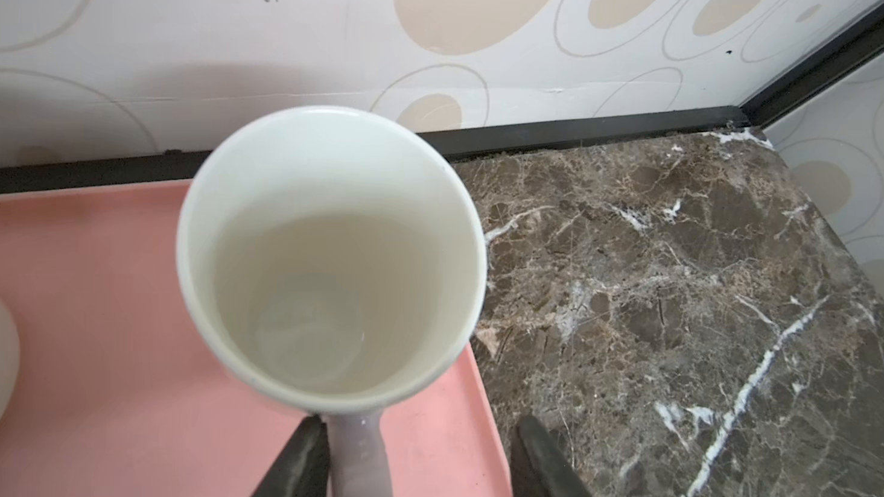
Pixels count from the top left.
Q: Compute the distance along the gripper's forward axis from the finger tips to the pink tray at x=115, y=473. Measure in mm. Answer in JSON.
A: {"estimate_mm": 32}
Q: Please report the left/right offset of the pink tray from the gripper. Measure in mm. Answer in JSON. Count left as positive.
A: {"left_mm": 110}
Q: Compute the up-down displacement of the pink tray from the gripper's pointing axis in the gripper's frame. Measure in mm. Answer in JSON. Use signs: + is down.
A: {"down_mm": 59}
